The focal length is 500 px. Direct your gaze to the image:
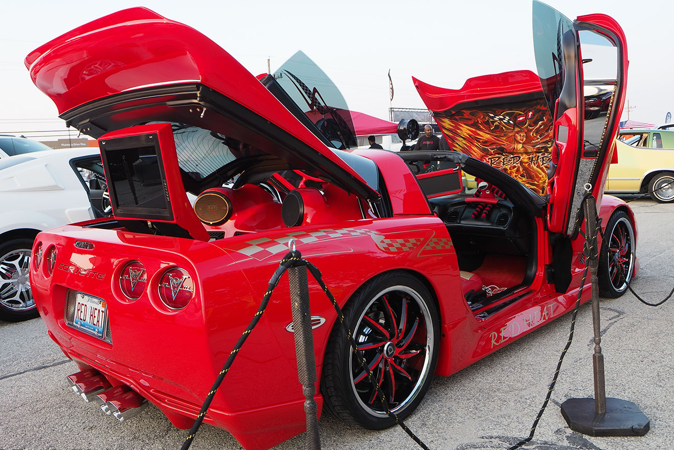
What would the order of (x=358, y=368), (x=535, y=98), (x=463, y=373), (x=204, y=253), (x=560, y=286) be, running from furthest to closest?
(x=535, y=98)
(x=560, y=286)
(x=463, y=373)
(x=358, y=368)
(x=204, y=253)

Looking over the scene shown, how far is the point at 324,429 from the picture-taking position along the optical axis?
2389 millimetres

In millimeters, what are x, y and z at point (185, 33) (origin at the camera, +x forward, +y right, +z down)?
(1767, -540, -681)

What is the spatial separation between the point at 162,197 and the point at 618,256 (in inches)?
146

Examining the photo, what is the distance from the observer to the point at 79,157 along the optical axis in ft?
16.6

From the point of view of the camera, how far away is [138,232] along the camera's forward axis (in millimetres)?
2547

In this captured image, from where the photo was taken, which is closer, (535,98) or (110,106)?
(110,106)

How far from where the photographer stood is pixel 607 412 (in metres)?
2.41

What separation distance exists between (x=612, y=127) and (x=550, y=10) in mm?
838

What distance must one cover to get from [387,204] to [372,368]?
868 millimetres

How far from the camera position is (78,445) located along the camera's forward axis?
238cm

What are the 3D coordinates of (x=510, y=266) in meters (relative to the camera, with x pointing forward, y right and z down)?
(3.97, 1.38, 0.33)

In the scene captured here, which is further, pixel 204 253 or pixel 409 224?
pixel 409 224

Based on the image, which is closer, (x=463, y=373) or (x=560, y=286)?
(x=463, y=373)

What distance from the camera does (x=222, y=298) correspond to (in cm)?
180

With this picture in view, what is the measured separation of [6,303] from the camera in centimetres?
449

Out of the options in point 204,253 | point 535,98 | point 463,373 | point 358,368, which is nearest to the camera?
point 204,253

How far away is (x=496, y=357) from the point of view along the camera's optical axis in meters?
3.15

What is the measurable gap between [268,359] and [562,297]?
8.14ft

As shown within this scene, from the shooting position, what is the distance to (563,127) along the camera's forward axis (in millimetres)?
3303

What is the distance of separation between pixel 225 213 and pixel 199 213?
0.58ft

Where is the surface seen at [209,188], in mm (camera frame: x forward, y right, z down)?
(2971, -762, -216)

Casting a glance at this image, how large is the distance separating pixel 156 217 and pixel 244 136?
0.54m
